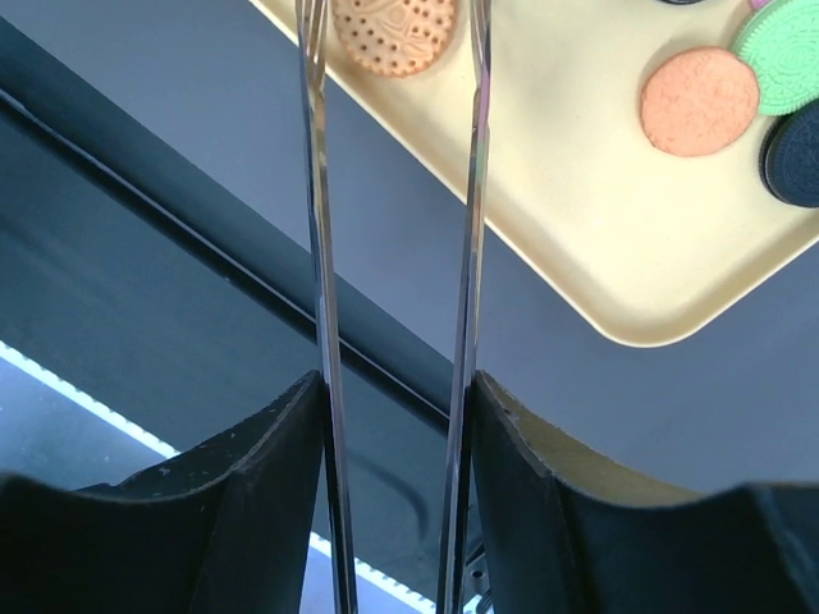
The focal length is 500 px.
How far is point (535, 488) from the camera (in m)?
0.073
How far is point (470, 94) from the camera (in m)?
0.214
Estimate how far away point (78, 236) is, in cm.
25.3
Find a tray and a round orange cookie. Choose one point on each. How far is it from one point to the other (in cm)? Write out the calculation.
Tray: pixel (653, 239), depth ≈ 23.5 cm
Round orange cookie: pixel (393, 37), depth ≈ 19.7 cm
Offset across the image ≈ 14.2 cm
Depth offset = 23.5 - 19.7 = 3.8 cm
Distance = √(offset across the image² + depth offset²) = √(14.2² + 3.8²) = 14.7 cm
